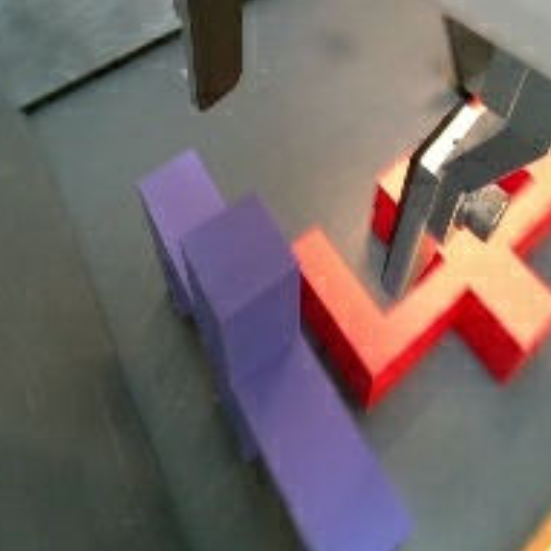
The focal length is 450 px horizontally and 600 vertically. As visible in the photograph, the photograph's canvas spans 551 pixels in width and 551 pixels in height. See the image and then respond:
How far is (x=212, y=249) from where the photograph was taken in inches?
5.91

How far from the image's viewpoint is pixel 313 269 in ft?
0.757

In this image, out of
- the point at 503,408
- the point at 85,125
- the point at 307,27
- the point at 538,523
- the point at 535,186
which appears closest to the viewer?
the point at 538,523

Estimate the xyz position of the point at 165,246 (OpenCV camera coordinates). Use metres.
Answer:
(-0.047, -0.009, 0.195)

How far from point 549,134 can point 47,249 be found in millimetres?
245

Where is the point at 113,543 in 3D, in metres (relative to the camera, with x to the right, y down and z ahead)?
(-0.062, 0.077, 0.174)

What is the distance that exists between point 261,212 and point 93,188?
188 mm

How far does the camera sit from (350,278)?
228 mm

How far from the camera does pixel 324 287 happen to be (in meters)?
0.226

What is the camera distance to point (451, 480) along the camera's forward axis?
0.700 feet

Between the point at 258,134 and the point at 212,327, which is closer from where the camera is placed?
the point at 212,327

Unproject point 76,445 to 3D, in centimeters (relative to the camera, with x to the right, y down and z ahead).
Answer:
(-8.3, 5.3, 18.9)

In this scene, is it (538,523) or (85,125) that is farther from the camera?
(85,125)

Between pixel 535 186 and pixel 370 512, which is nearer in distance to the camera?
pixel 370 512

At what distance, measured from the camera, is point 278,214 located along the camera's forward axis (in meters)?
0.286

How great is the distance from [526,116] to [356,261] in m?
0.181

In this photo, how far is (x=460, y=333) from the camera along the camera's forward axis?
0.245m

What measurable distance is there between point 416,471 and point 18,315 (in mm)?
195

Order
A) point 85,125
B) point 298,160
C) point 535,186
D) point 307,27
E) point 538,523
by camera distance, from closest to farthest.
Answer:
point 538,523
point 535,186
point 298,160
point 85,125
point 307,27

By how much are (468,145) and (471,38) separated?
0.263m

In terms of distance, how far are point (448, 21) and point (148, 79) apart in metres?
0.225

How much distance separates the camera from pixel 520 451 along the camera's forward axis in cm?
21.8

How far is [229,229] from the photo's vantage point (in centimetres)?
15.4
